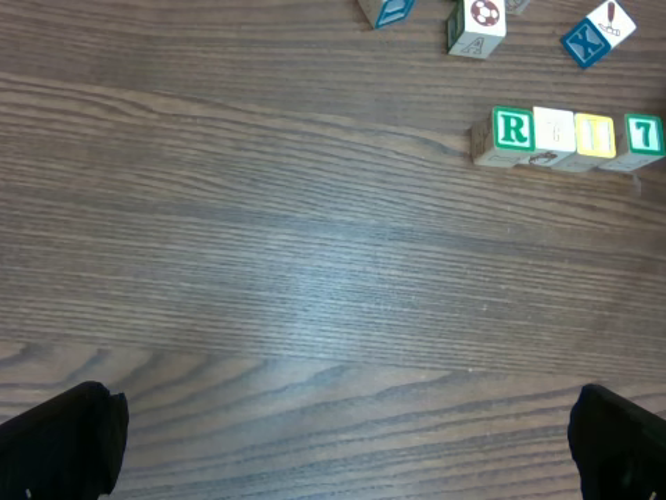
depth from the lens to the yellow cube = 306 millimeters
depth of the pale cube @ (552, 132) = 300 millimeters
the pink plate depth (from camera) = not in the image
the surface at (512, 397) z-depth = 294 millimeters
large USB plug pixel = no large USB plug in view
